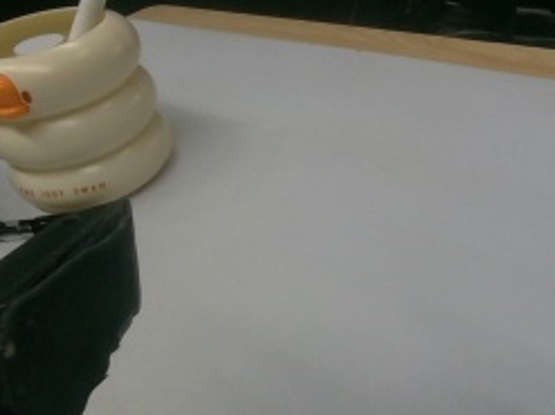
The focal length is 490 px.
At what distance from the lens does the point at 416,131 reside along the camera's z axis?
0.319 m

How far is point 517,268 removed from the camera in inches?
8.63

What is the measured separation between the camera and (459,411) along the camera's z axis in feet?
0.579

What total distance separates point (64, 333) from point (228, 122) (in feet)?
1.026

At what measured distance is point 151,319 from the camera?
24.0 centimetres

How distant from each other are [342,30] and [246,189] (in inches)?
12.04

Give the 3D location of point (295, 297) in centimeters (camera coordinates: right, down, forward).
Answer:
(0.9, 4.2, 23.3)

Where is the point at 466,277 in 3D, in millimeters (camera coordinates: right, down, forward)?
(88, 33, 222)

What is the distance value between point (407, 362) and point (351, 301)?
1.53 inches

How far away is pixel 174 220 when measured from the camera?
0.962 feet

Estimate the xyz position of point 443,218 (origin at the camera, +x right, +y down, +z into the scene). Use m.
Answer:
(0.089, 0.006, 0.253)

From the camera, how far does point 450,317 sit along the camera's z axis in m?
0.207

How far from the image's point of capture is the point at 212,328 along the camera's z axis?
22.8 centimetres

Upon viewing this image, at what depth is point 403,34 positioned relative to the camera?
0.498 meters

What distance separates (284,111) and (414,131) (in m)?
0.103

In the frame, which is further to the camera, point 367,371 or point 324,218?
point 324,218

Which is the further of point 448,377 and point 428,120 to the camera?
point 428,120

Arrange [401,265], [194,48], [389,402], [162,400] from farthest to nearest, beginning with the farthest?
[194,48], [401,265], [162,400], [389,402]

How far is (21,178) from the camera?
30.0cm

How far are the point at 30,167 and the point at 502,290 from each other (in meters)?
0.258

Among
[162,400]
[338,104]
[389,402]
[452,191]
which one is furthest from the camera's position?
[338,104]

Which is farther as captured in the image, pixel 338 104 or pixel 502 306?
pixel 338 104

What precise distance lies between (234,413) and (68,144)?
0.171 m
